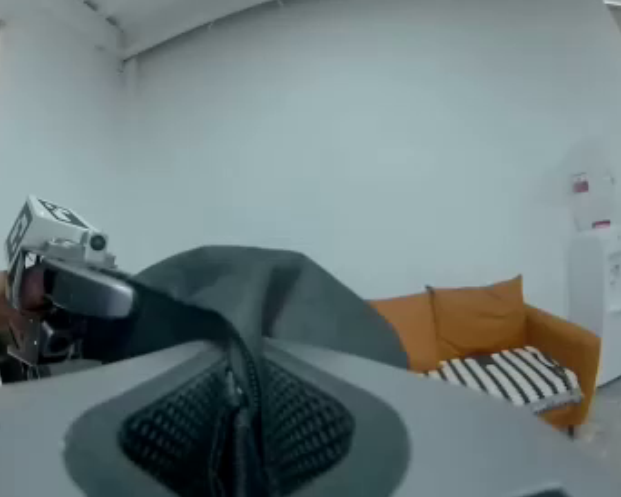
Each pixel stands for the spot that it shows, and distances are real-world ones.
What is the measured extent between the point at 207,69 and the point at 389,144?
134.4cm

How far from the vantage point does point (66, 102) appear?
1.10 meters

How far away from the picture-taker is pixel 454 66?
141.2 centimetres

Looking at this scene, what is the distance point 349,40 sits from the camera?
4.820 feet

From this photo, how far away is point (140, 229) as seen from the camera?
5.634ft

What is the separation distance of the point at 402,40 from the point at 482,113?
0.65 m

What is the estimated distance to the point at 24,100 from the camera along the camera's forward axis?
0.82 meters

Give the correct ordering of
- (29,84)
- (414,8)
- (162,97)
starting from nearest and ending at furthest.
(29,84), (414,8), (162,97)

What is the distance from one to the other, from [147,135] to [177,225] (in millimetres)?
760

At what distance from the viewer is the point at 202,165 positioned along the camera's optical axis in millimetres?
1635

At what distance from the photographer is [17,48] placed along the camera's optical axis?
697 mm

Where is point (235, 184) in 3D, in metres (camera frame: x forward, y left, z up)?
(1.617, 0.459, 0.397)

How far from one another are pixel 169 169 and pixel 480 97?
204.1 centimetres

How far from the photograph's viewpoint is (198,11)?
4.460 feet

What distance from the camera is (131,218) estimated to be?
1.72 metres

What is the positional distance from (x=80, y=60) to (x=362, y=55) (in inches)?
75.79

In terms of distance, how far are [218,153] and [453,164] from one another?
1405 mm

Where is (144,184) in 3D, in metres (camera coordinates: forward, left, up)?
(1.696, 1.191, 0.449)

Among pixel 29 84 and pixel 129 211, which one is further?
pixel 129 211

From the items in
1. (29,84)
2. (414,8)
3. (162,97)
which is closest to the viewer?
(29,84)

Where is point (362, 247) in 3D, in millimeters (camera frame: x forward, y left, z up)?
(1563, -287, 3)
